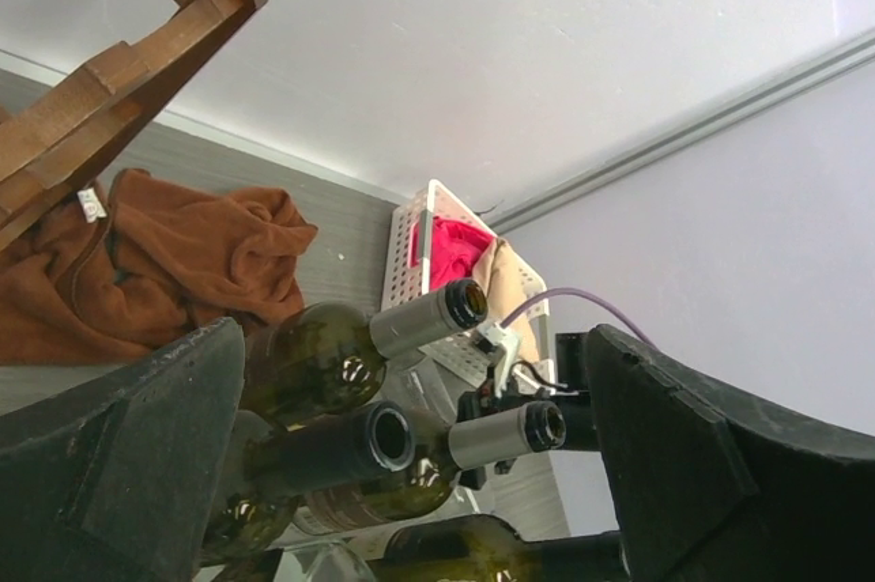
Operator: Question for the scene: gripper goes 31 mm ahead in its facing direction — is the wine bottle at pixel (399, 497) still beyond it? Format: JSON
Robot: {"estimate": true}
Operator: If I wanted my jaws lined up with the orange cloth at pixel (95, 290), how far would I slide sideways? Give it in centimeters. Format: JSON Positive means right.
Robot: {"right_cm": -23.6}
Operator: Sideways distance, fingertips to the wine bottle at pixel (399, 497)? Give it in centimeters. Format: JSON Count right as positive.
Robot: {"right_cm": -1.2}
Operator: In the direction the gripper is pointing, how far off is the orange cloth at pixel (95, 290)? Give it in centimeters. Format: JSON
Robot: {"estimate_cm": 17.6}
